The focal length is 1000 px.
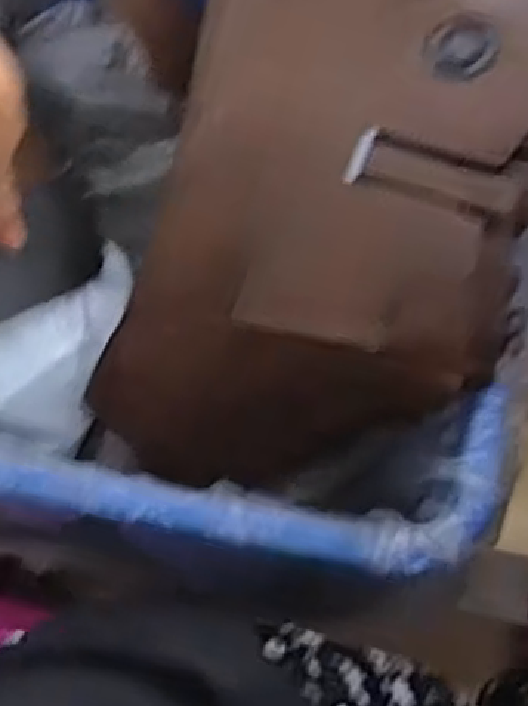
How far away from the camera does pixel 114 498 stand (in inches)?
19.23

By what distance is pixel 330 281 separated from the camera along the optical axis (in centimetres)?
49.1

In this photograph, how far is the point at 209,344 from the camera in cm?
51.9

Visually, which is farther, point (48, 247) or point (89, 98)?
point (89, 98)

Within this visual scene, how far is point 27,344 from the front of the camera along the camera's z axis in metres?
0.542

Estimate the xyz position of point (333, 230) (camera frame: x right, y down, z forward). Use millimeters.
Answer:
(34, -61, 491)

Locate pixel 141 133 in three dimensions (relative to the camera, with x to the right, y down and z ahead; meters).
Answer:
(-0.078, -0.140, 0.627)

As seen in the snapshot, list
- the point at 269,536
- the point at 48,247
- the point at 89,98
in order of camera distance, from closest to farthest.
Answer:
1. the point at 269,536
2. the point at 48,247
3. the point at 89,98

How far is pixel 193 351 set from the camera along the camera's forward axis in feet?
1.721

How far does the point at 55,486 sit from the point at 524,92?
0.295 m

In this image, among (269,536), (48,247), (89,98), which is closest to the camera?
(269,536)

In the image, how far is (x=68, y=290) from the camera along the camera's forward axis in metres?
0.560

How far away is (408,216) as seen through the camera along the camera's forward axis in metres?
0.479

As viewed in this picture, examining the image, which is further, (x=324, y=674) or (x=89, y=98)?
(x=89, y=98)

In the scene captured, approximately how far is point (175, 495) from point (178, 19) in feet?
0.912

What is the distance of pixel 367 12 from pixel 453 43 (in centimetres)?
4.6

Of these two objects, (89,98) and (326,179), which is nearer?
(326,179)

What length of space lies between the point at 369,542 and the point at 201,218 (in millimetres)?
180

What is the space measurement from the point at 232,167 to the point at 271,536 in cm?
18.3

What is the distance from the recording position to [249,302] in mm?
504

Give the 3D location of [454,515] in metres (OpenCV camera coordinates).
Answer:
(0.090, 0.076, 0.482)

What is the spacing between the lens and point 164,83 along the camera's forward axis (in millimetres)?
587

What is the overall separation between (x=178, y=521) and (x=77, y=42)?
1.091 feet
